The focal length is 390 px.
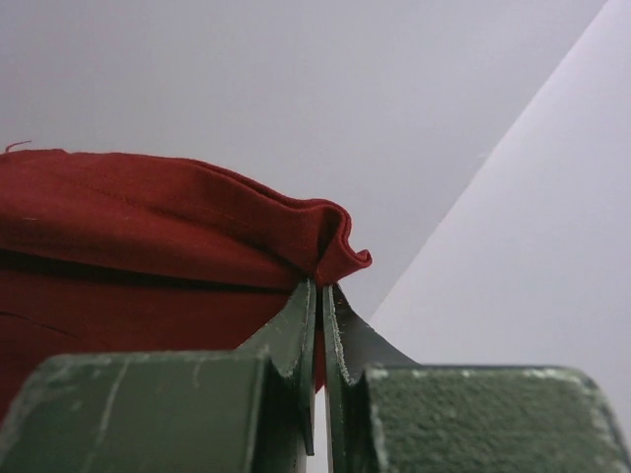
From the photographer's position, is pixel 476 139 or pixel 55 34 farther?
pixel 476 139

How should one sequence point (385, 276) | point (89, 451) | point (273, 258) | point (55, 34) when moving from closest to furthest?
point (89, 451), point (273, 258), point (55, 34), point (385, 276)

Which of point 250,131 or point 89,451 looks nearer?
point 89,451

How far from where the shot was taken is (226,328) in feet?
0.52

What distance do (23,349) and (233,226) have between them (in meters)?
0.11

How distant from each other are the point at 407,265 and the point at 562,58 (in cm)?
37.5

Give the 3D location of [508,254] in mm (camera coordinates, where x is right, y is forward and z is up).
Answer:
(267, 557, -17)

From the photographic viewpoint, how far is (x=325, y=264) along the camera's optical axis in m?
0.14

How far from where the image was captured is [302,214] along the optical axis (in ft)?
0.45

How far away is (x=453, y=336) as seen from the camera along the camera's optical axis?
1.851 ft

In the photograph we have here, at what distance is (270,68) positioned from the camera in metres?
0.46

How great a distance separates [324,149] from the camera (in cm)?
52.1

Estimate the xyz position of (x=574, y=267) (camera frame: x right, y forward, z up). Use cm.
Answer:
(33.1, 50.6, -3.3)

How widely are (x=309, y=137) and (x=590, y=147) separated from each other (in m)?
0.39

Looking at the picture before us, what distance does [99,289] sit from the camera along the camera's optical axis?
0.512 feet

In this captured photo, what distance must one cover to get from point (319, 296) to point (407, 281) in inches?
20.78

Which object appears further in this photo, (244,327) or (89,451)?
(244,327)

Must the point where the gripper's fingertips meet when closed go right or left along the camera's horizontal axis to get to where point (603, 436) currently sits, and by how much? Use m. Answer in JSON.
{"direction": "right", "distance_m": 0.023}

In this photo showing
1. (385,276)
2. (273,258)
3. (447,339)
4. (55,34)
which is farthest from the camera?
(385,276)

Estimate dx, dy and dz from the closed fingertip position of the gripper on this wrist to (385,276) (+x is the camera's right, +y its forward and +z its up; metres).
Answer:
(0.107, 0.504, -0.039)

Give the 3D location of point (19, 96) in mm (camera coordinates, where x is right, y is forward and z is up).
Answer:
(-334, 421, 161)

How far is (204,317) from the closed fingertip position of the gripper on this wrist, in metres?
0.05

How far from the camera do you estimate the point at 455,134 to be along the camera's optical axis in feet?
1.83

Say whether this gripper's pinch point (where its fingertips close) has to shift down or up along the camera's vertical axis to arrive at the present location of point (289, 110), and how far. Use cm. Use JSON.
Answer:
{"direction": "up", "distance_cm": 18.3}

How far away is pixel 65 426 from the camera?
30 mm

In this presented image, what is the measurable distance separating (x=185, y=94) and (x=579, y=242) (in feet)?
1.75

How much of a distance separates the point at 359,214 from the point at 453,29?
27.2 cm
